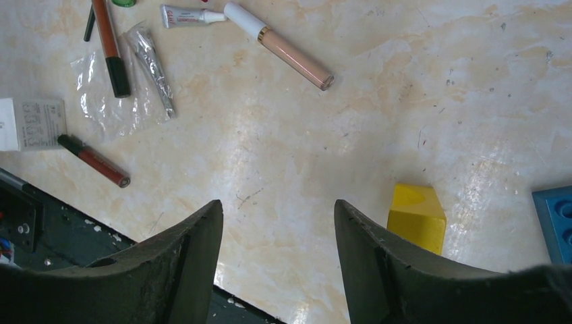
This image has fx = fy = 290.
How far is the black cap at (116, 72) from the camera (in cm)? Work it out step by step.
True span ~ 4.1 cm
Endpoints: (113, 57), (123, 97)
Span in the image = sqrt((123 - 113)**2 + (97 - 57)**2) = 41 px
Depth = focal length * true span / span in the image = 290 * 4.1 / 41 = 29.0 cm
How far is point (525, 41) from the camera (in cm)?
17.1
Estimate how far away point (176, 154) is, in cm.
27.9
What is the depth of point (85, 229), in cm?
34.1
